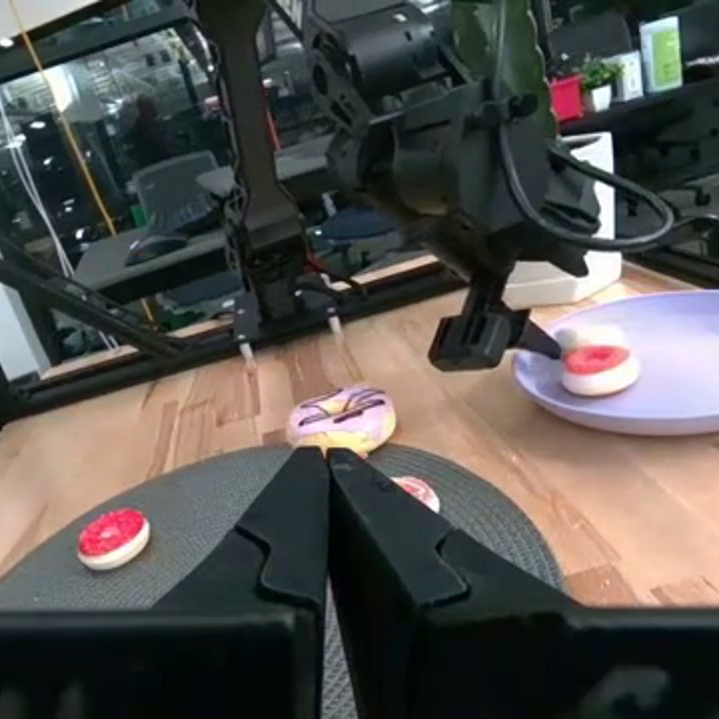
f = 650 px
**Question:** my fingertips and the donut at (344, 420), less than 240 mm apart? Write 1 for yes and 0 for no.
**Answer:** 0

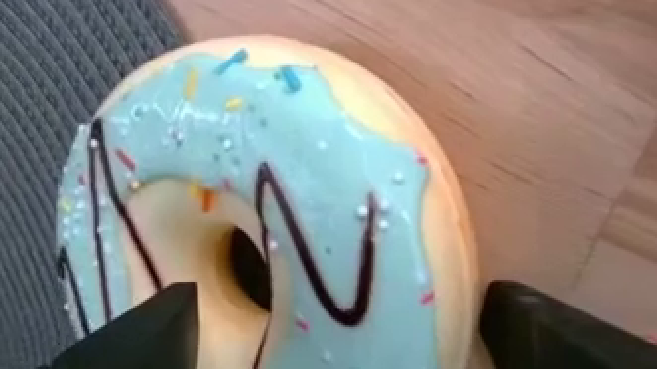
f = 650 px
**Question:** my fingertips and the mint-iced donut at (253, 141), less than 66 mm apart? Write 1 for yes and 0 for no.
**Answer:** 1

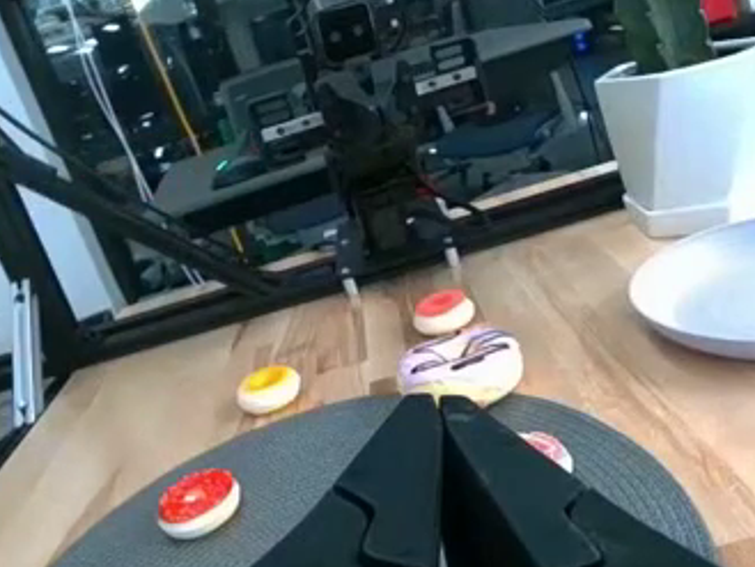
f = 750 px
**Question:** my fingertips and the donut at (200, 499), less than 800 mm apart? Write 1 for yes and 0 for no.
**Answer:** 1

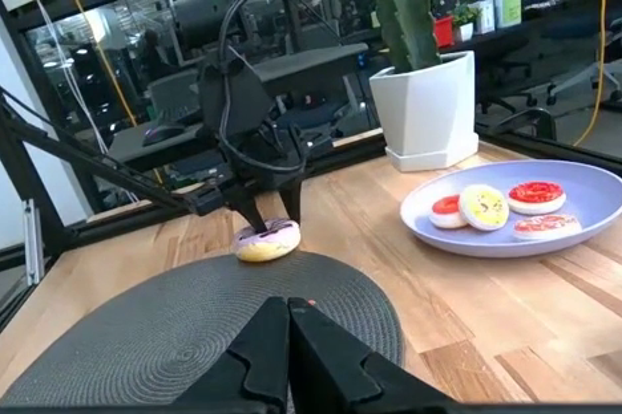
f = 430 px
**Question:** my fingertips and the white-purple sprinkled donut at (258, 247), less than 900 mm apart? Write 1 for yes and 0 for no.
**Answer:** 1

